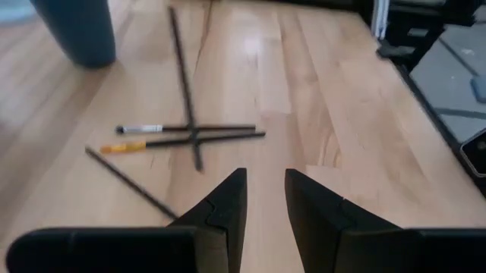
Checking: how far is the dark blue plastic cup from my camera right now? Answer in a sentence.
From the viewpoint of this photo, the dark blue plastic cup is 27.2cm away.
Left/right offset of the dark blue plastic cup with respect to the end effector? Answer in a sentence.
The left/right displacement of the dark blue plastic cup relative to the tool tip is 19.9cm to the left.
Up or down from the gripper's aim in the wrist cam: how far to the dark blue plastic cup? Answer in a sentence.
Relative to where the jaws point in the wrist view, the dark blue plastic cup is 8.8cm up.
